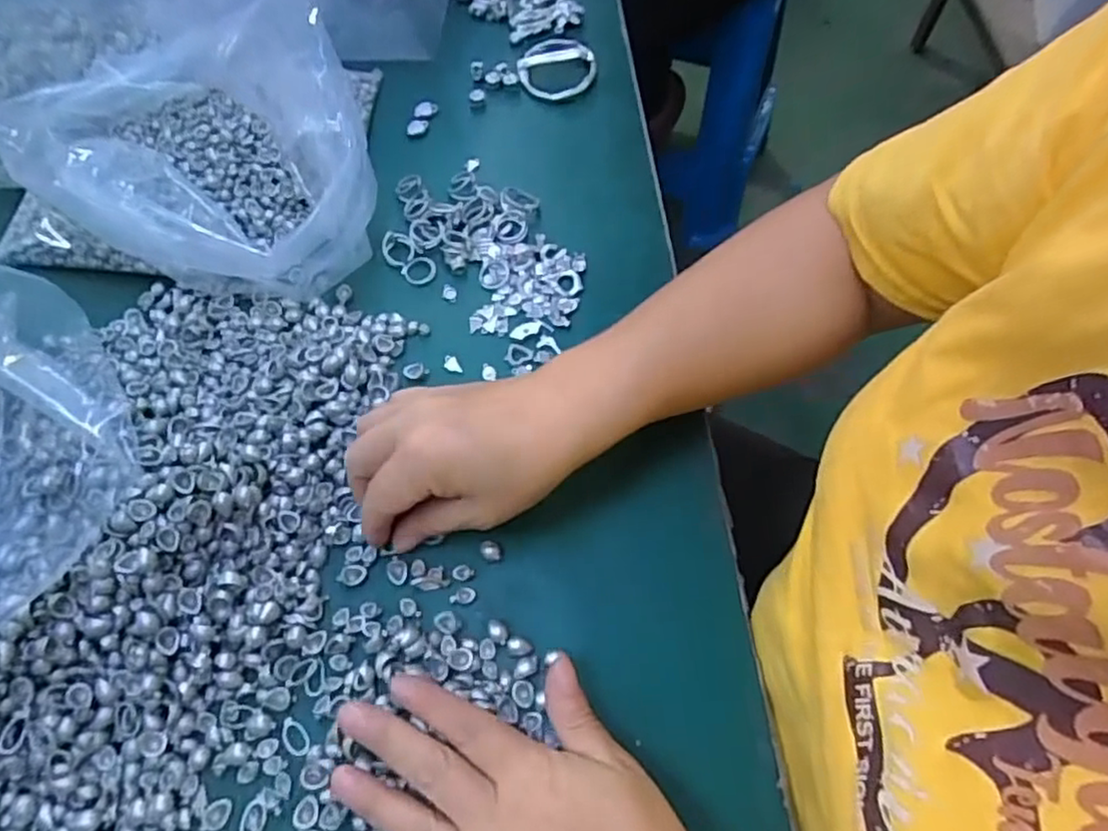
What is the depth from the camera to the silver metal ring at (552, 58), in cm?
52.9
